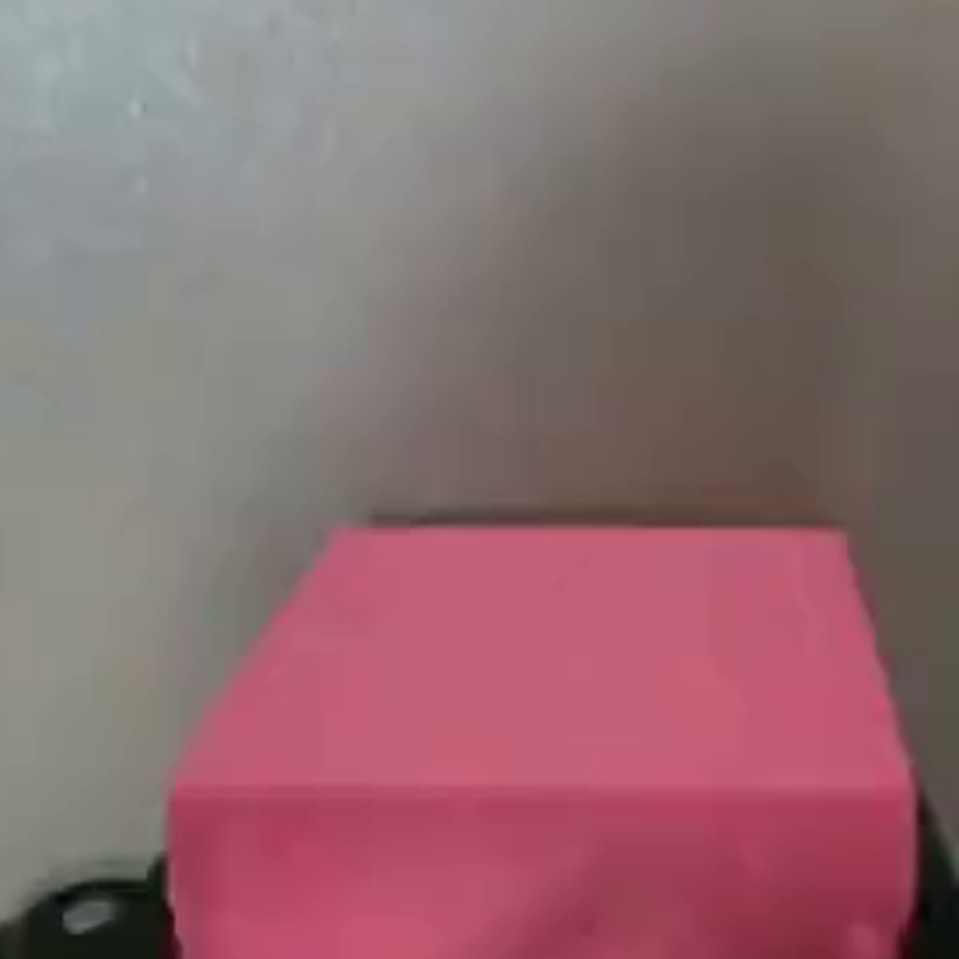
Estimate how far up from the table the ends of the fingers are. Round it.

The drop is 2 cm.

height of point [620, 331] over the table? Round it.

It's 0 cm up.

